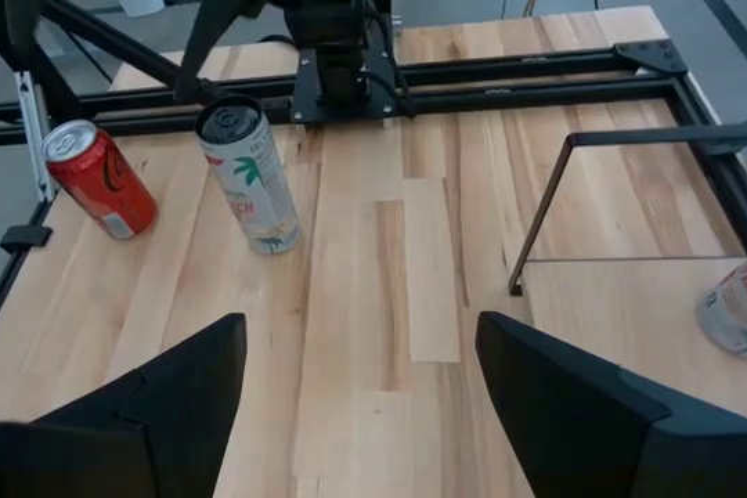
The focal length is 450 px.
- If you counted objects on each side of the photo's vertical midline, which side's count, left or right, would include the short red can near column 100, row 177?
- left
- If you stood in front of the camera looking at it, would the short red can near column 100, row 177 be on your left?
- no
